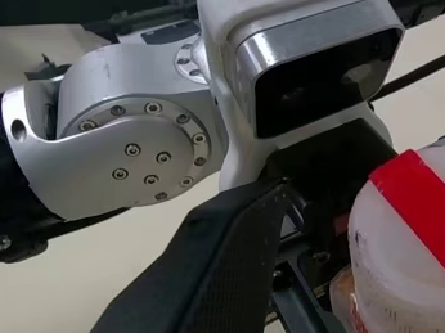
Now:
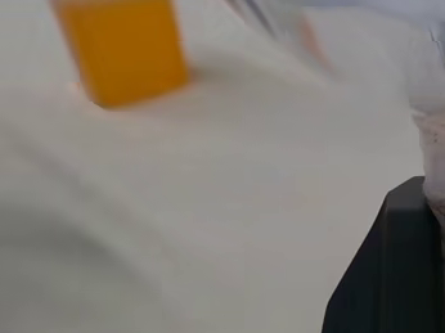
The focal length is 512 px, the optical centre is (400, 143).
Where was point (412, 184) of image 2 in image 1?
on the gripper
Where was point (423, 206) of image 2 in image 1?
on the gripper
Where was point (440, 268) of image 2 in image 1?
on the gripper
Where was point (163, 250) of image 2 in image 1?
out of view
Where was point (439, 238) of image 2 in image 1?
on the gripper
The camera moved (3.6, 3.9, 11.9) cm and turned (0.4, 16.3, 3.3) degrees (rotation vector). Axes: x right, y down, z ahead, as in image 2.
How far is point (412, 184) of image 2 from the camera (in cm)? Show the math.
Same point in image 1: it moves with the camera, so can't triangulate
Depth ≈ 8.2 cm
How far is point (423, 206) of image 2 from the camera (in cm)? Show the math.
Same point in image 1: it moves with the camera, so can't triangulate
Depth ≈ 7.6 cm
